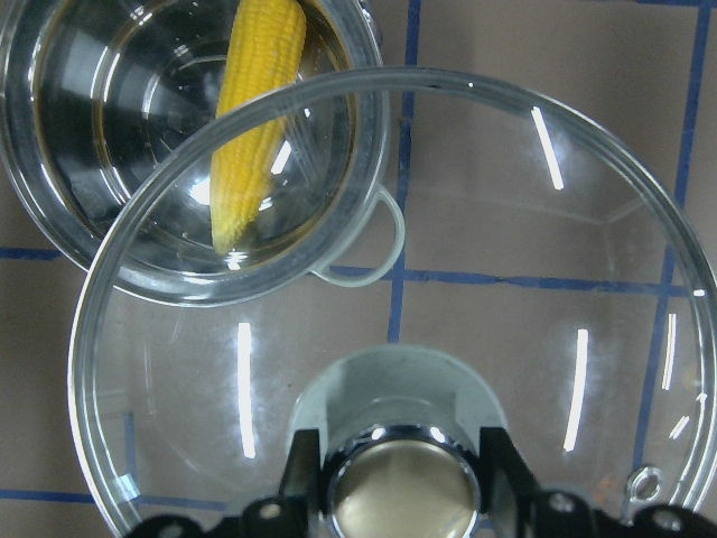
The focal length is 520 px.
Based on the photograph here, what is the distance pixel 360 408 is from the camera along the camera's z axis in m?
0.154

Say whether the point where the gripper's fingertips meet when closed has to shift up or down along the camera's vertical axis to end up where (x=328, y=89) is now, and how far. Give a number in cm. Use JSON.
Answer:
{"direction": "up", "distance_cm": 12.4}

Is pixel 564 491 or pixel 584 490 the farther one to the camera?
pixel 584 490

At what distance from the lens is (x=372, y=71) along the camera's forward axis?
0.187 meters

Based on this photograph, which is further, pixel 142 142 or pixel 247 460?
pixel 247 460

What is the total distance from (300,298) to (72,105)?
0.746ft

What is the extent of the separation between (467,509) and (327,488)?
3.8 cm

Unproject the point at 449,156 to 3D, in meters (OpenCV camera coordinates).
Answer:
(0.076, -0.097, 0.441)

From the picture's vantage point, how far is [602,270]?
0.453 m

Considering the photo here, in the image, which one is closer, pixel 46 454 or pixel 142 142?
pixel 142 142

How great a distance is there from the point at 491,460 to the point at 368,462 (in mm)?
33

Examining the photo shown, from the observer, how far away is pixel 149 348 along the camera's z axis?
469 mm

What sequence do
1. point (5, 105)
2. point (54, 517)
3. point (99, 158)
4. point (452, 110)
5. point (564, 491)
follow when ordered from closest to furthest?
point (564, 491) → point (5, 105) → point (99, 158) → point (452, 110) → point (54, 517)

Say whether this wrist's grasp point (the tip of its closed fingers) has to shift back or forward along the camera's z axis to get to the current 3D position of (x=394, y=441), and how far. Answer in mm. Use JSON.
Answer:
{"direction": "back", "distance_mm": 23}

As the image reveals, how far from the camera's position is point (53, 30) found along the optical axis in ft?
1.065

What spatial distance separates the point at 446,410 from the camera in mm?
157

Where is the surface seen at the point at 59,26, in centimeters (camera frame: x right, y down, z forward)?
(-19.0, -15.5, 32.7)

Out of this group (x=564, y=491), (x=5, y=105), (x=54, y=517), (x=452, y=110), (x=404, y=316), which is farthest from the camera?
(x=54, y=517)

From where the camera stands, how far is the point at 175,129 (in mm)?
404

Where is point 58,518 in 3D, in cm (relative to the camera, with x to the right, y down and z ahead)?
(-29.3, 24.1, 50.4)

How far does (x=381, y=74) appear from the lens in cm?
18.6

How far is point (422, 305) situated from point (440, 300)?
16 mm

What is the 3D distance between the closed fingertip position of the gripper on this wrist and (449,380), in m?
0.029

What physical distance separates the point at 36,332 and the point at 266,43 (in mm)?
340

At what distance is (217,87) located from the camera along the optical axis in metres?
0.403

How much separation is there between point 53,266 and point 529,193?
0.424 m

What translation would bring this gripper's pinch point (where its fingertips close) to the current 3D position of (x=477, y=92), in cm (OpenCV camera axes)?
(3.0, -12.2, 2.7)
